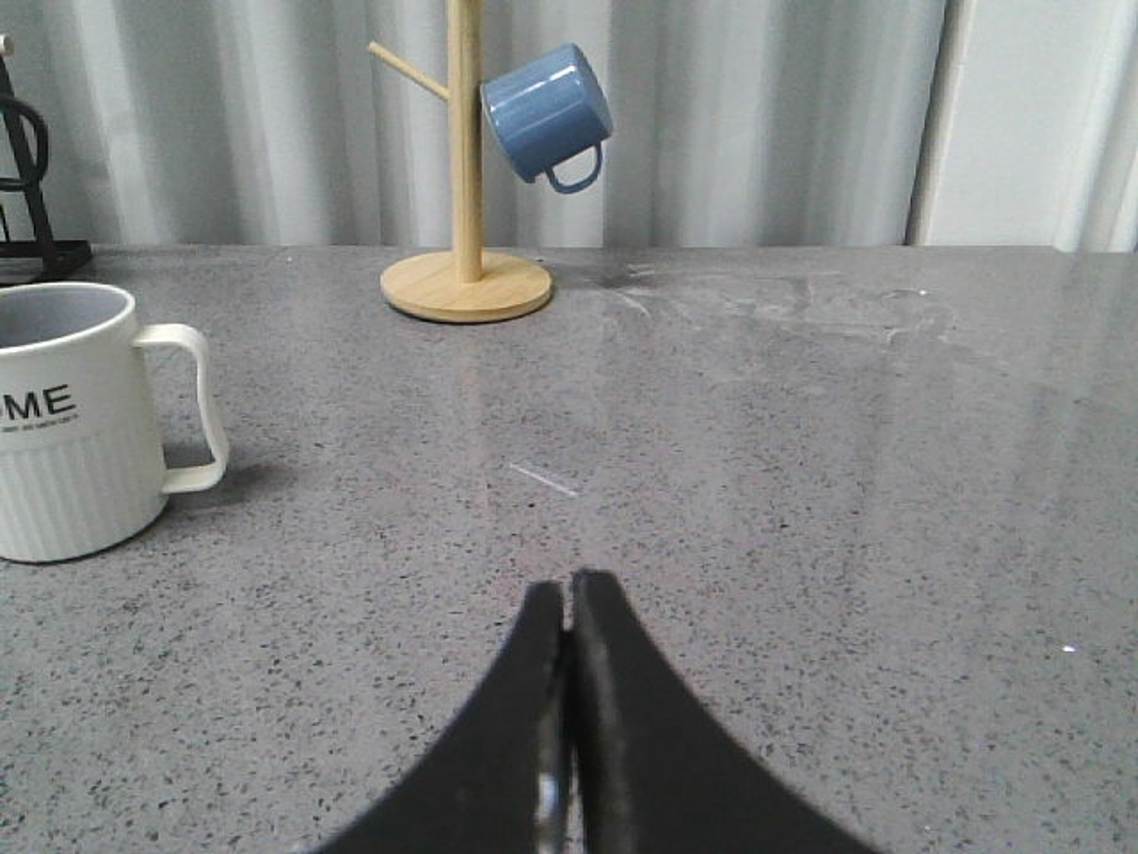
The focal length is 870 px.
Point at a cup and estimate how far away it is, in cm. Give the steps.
Location: (84, 475)
Opposite edges: (114, 287), (114, 543)
Size in the image = 543 − 287 = 256 px
Physical size ≈ 10.6 cm
Depth = focal length × physical size ÷ size in the image = 870 × 10.6 ÷ 256 = 36.0 cm
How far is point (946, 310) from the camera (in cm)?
62.5
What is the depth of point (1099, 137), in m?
0.72
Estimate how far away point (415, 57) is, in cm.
70.6
